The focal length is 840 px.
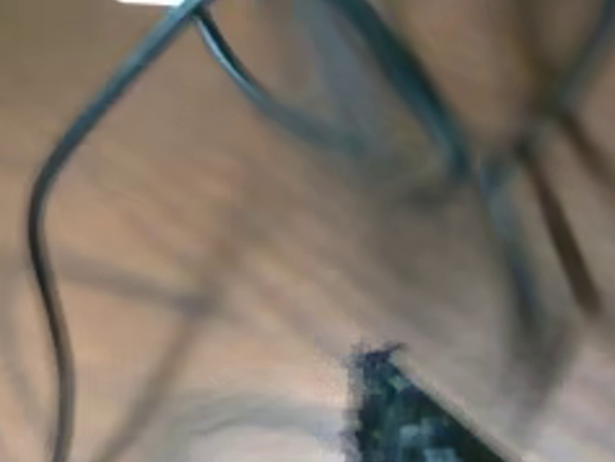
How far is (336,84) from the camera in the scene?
9.78 inches

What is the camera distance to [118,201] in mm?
276

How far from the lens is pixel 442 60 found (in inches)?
9.23

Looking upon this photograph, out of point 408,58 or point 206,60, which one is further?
point 206,60

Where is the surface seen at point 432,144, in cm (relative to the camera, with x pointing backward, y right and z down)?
(-23.0, 3.1, -2.3)

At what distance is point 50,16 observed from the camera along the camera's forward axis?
0.318 meters

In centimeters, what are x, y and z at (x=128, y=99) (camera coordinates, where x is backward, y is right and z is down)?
(-28.6, -6.2, -4.6)

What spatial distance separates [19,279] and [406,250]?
0.141 meters

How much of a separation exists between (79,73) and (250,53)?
75 millimetres

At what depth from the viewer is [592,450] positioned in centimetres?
19.6

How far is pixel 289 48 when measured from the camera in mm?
259

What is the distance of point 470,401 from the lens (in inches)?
8.23

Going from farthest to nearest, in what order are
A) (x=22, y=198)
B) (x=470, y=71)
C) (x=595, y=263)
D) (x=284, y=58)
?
(x=22, y=198) > (x=284, y=58) > (x=470, y=71) > (x=595, y=263)

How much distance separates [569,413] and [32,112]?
210 millimetres

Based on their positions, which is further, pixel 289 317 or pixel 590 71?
pixel 289 317

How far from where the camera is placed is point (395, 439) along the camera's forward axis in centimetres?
8.4

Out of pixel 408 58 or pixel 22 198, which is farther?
pixel 22 198

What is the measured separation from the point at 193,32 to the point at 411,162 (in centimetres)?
9.5

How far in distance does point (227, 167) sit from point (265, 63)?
0.035 metres

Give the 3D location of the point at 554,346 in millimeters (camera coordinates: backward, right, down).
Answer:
(-204, 53, 25)

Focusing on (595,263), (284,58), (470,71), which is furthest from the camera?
(284,58)

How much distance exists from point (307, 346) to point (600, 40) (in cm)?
10.5

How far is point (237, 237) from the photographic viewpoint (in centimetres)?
25.0
